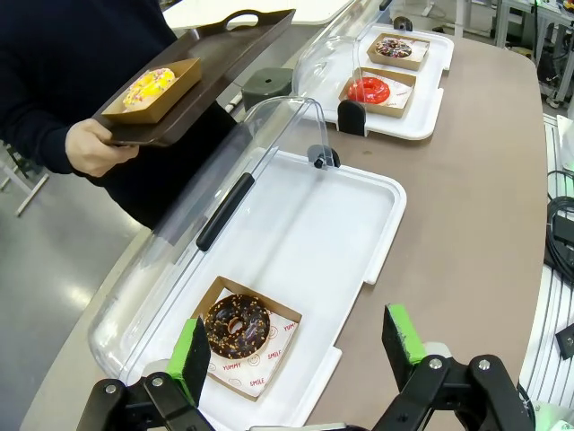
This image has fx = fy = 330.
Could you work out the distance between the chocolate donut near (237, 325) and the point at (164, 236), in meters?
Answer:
0.159 meters
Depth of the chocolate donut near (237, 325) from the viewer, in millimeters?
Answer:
419 millimeters
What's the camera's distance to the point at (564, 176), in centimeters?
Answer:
61.3 centimeters
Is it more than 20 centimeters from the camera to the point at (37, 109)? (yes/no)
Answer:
Yes
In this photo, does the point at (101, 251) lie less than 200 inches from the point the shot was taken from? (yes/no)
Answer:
Yes
